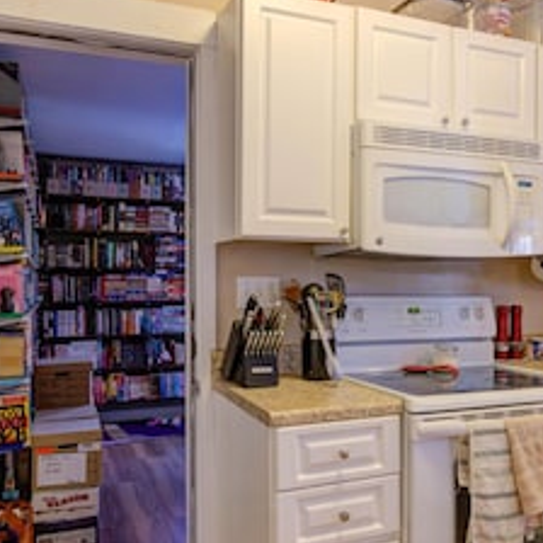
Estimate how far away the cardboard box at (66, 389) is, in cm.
344.1
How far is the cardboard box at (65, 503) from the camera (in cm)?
279.0
